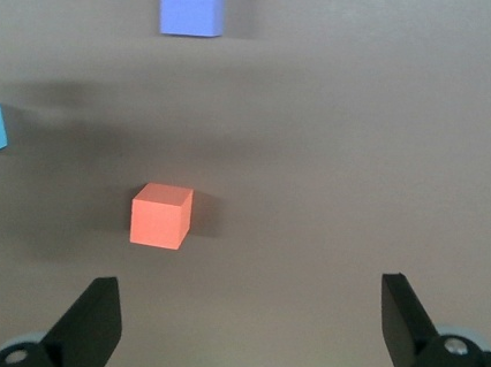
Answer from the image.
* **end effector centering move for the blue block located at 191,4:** Left: 8 centimetres, up: 15 centimetres.
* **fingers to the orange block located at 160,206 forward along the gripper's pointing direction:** 38 centimetres.
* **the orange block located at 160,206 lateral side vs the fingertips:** Left.
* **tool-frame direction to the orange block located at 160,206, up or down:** Down.
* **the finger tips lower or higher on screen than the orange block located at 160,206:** Lower.
